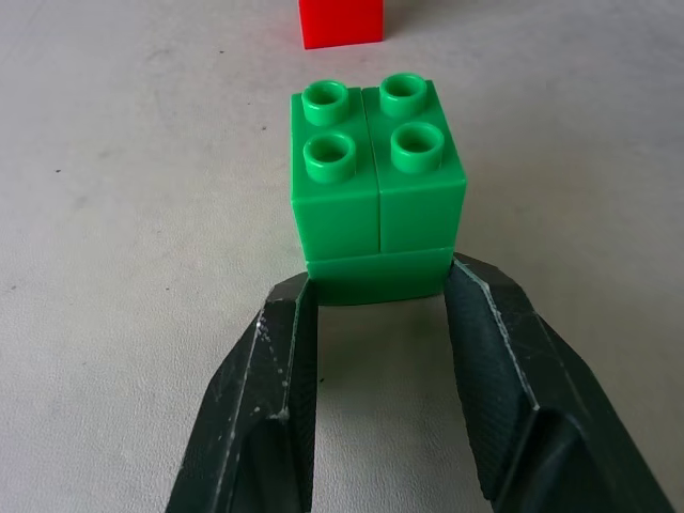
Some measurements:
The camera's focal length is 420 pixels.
<question>To make the red cube located at [331, 21] as far from the camera as the green cube located at [336, 195], which way would the red cube located at [331, 21] need to move, away from the camera or toward the camera?</question>
<answer>toward the camera</answer>
<question>Suppose the wrist-camera picture is spun 180 degrees. Of the green cube located at [336, 195] or the red cube located at [331, 21], which ends up closer to the image's top?</question>
<answer>the green cube</answer>
